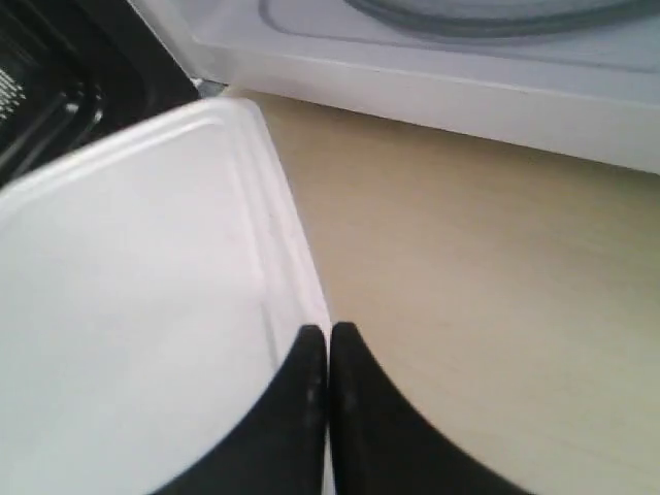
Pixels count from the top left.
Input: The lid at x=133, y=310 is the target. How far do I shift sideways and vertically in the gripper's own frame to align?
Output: 83 mm left / 41 mm down
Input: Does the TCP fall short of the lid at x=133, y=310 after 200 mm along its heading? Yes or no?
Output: no
